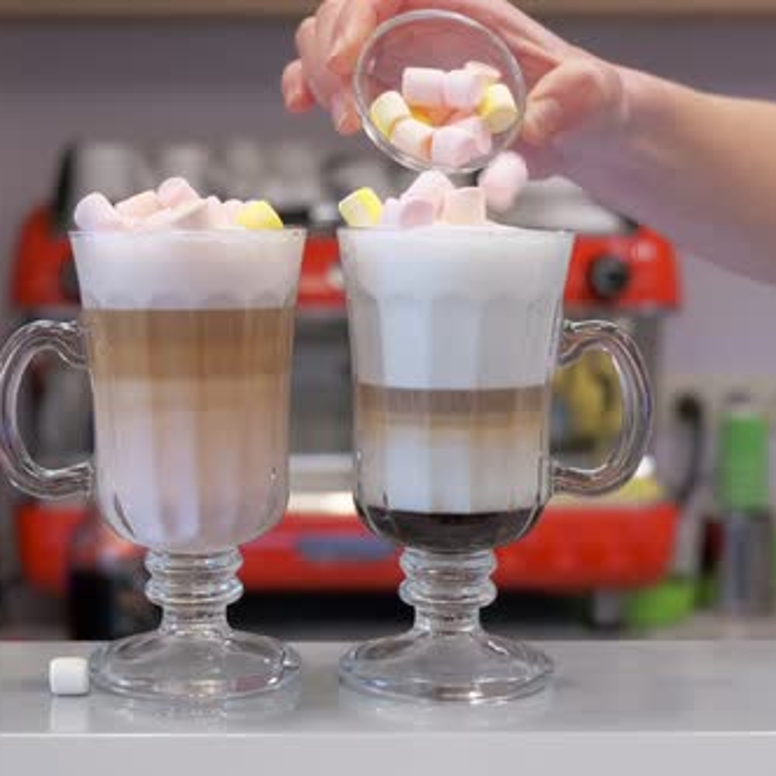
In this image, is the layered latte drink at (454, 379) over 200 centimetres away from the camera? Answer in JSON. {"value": false}
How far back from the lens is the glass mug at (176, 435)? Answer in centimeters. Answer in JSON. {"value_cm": 99.5}
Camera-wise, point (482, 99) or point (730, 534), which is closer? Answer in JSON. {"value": "point (482, 99)"}
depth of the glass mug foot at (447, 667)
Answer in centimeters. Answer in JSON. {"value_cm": 99.7}
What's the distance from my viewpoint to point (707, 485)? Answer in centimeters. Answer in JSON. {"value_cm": 220.7}
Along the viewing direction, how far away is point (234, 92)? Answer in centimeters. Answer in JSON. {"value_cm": 219.1}
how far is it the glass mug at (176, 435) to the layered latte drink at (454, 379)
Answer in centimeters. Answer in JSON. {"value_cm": 9.8}
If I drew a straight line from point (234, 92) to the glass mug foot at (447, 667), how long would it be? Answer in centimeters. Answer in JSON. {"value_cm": 124.2}
